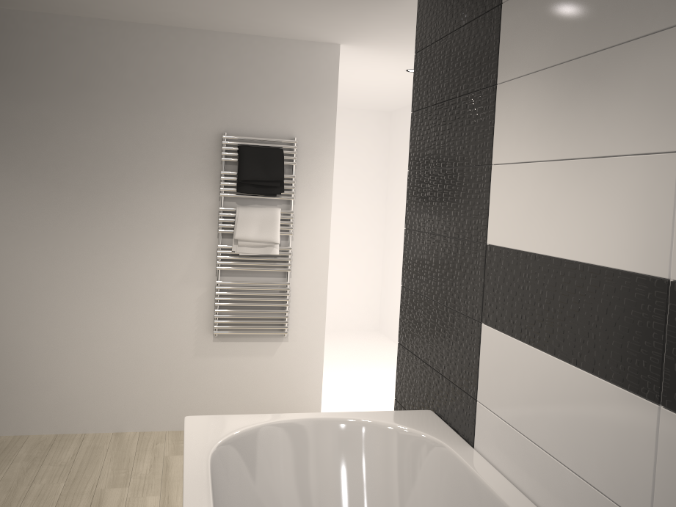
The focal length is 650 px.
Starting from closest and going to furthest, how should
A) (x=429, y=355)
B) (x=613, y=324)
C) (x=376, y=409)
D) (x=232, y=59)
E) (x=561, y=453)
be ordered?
(x=613, y=324), (x=561, y=453), (x=429, y=355), (x=232, y=59), (x=376, y=409)

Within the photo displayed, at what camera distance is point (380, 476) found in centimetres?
250

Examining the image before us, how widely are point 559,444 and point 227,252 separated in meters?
2.67

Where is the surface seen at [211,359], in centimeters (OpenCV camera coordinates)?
(-81, 67, 419)

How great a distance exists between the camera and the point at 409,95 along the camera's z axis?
611 centimetres

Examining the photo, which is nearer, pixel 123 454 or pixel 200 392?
pixel 123 454

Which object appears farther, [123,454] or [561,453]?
[123,454]

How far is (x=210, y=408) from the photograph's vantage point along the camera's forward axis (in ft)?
13.9

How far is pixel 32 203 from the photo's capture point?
152 inches

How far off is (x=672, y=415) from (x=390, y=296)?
19.0 ft

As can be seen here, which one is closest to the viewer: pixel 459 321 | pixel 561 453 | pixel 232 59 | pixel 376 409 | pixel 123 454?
pixel 561 453

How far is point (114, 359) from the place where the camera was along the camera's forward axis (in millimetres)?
4058

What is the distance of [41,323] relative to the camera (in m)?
3.94

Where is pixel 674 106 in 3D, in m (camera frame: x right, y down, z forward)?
(0.74, -0.32, 1.42)

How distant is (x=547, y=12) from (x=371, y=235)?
557 cm

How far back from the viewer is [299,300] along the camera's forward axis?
4.28m

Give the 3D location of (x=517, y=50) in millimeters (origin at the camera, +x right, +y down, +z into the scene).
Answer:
(589, -668, 2111)

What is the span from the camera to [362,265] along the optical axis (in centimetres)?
748

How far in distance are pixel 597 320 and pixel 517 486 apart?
2.22 ft

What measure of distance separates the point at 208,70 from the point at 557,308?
2.89m

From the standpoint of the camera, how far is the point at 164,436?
13.4 ft

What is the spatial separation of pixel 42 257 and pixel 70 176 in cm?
52

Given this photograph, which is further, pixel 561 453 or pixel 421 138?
pixel 421 138
